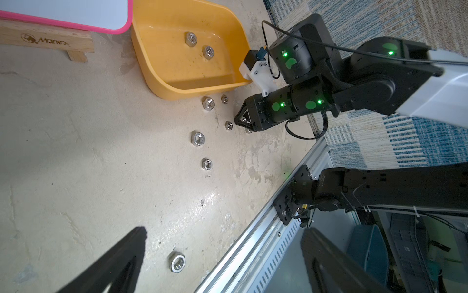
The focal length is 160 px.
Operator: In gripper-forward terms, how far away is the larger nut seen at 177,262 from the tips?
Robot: 3.7 inches
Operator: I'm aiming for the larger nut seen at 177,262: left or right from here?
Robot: left
